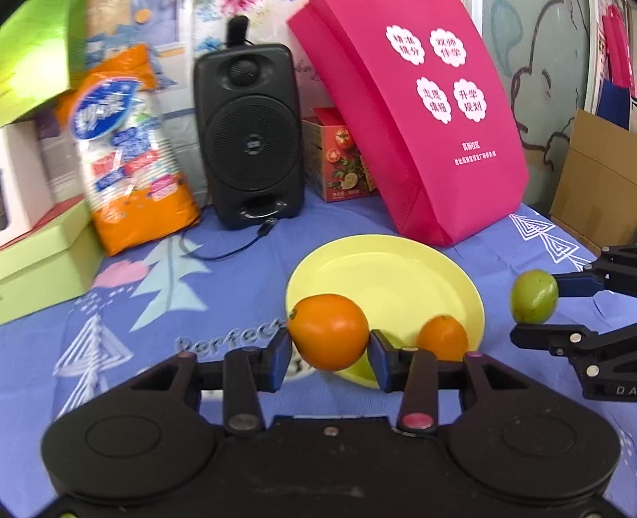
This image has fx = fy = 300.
Query: Tell me how far into the scene the surface at 330,41 sits, measured from the camera. Measure in m.
Result: 0.30 metres.
Query: How far is it from the surface at 169,291 over to the surface at 434,116, in m?
Result: 0.38 metres.
Query: What's the distance to the surface at 434,116 from the camera position, in m?
Result: 0.33 metres.
Query: In three-dimensional space, how far apart are the surface at 330,41 and the surface at 385,130, in m?
Result: 0.15 metres.
Query: What is the distance between the camera and the surface at 169,291, in m?
Result: 0.28 metres.
